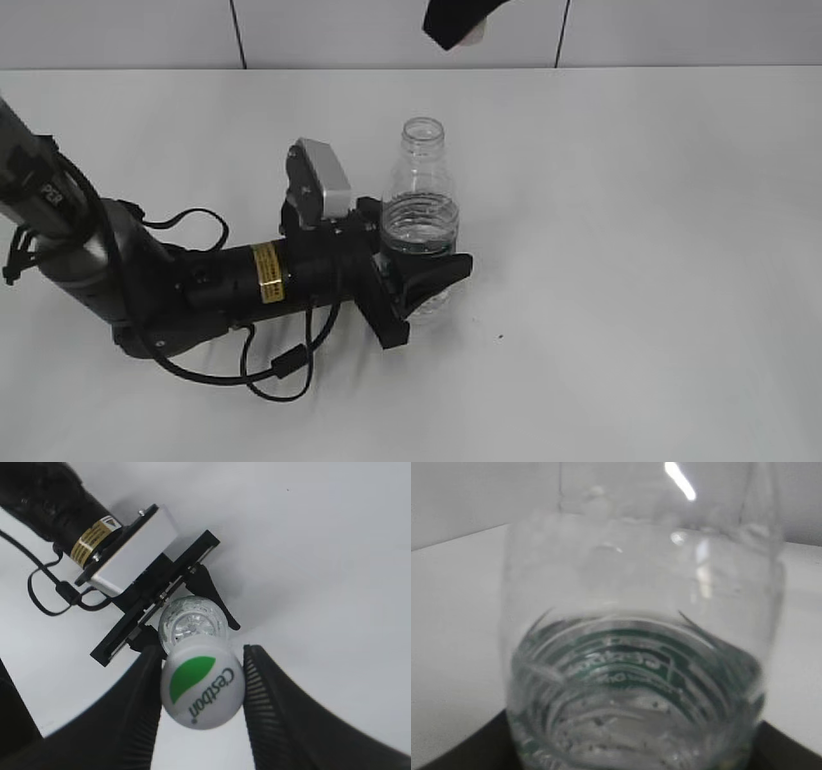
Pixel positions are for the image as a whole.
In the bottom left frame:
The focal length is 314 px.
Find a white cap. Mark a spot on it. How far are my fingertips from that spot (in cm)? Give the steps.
Where the fingertips would meet: pixel (203, 670), depth: about 12.1 cm
White cap: pixel (202, 686), depth: about 10.8 cm
Ahead = object depth - fingertip depth = 10.8 - 12.1 = -1.3 cm
Right of the fingertips: about 0.0 cm
Down from the fingertips: about 0.3 cm
Distance = sqrt(ahead^2 + right^2 + down^2) = sqrt((-1.3)^2 + 0.0^2 + 0.3^2) = 1.3 cm
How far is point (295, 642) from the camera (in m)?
0.359
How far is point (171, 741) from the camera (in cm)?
35.6
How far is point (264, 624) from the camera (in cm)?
36.1
